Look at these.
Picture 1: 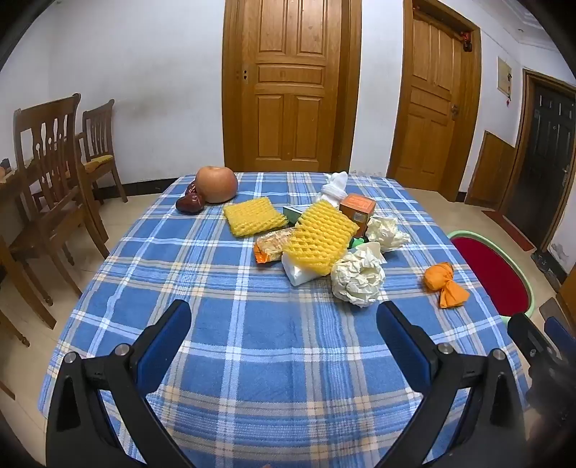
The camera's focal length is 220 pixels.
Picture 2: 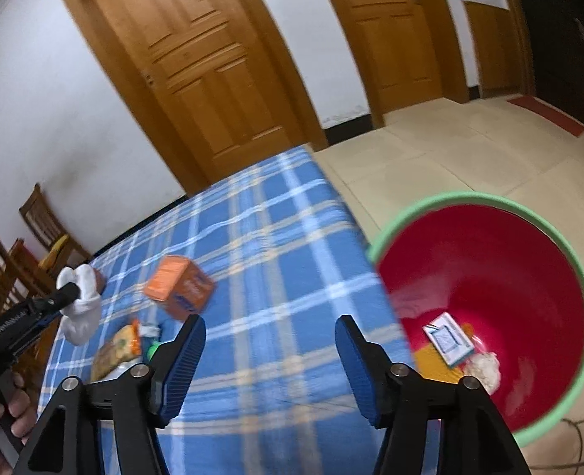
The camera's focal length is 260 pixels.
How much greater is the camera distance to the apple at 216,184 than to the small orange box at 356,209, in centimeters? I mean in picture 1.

6.2

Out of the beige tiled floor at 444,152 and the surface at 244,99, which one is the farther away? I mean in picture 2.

surface at 244,99

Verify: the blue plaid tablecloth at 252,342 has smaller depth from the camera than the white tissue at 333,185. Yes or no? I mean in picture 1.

Yes.

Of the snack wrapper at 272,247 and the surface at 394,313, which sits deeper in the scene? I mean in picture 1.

snack wrapper at 272,247

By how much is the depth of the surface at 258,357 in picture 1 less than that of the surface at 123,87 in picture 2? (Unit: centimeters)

90.6

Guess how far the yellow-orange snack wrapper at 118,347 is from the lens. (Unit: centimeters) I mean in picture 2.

20.1

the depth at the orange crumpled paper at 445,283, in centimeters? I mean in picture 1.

20.9

